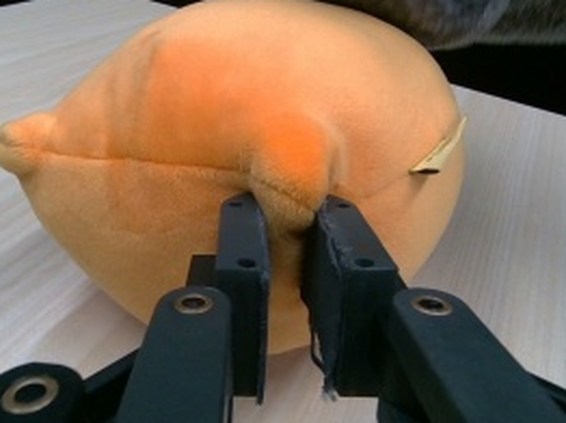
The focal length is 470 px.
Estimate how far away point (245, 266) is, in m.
0.077
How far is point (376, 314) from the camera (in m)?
0.076
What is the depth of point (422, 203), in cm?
12.9
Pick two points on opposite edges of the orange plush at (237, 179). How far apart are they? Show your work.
True span ≈ 13.1 cm
Opposite edges: (93, 280), (425, 50)
Apparent span = √((425 − 93)² + (280 − 50)²) = 404 px
